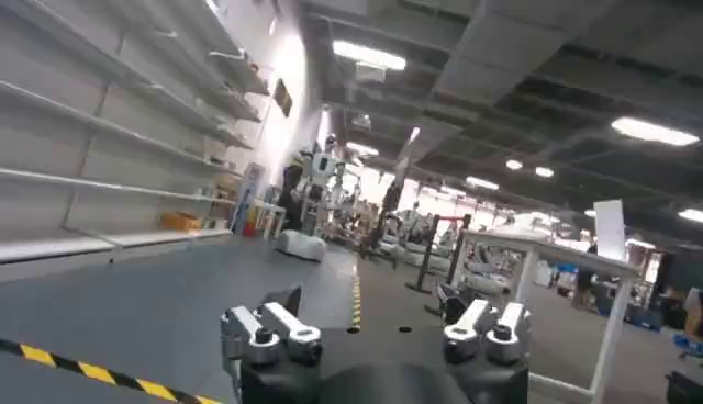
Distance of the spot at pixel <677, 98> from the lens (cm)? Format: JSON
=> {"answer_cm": 450.7}
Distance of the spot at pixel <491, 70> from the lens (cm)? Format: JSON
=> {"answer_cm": 499.1}
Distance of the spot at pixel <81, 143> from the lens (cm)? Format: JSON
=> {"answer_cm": 185.8}
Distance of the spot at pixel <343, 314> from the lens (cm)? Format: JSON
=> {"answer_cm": 254.8}
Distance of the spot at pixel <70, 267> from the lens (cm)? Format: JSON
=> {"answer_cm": 187.7}
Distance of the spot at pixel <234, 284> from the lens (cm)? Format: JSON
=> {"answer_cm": 249.8}
